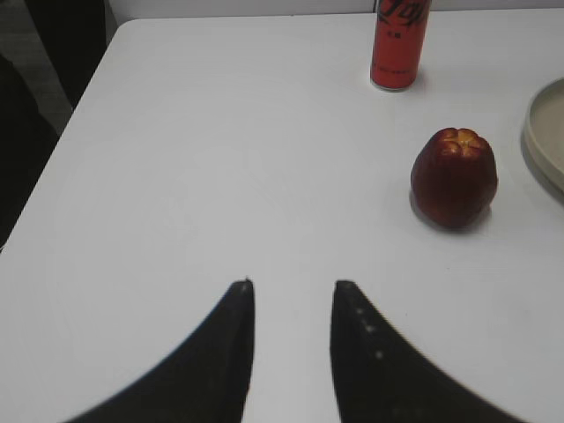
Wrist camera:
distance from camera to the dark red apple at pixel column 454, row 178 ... 340 millimeters
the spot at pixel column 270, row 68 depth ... 545 millimeters
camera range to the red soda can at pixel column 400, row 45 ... 466 millimeters
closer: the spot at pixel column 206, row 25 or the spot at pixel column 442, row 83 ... the spot at pixel column 442, row 83
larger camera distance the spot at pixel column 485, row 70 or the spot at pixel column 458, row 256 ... the spot at pixel column 485, row 70
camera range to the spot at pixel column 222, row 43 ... 584 millimeters
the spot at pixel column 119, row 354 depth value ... 321 millimeters
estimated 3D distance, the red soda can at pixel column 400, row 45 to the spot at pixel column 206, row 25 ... 287 millimeters
